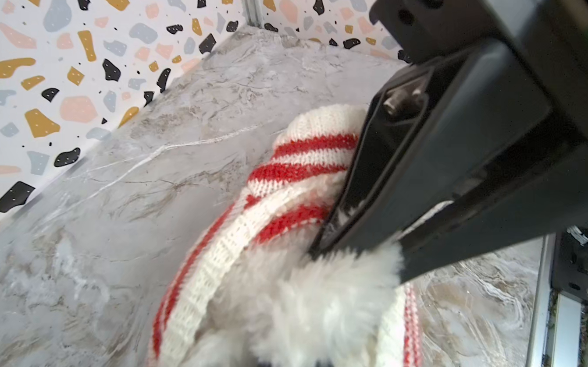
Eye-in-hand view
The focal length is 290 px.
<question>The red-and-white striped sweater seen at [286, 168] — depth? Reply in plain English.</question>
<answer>I'd say 12.5 centimeters.</answer>
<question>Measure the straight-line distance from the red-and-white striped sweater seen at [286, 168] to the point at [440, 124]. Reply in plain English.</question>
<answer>I'd say 6.6 centimeters.</answer>
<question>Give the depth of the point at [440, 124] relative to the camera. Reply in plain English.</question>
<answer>It's roughly 7.3 centimeters from the lens.</answer>
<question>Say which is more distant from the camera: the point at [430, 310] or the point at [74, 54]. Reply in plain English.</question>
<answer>The point at [74, 54] is more distant.</answer>
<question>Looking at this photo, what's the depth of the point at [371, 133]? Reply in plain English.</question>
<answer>Approximately 11.5 centimeters.</answer>
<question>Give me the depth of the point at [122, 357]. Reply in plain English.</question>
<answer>I'd say 35.5 centimeters.</answer>
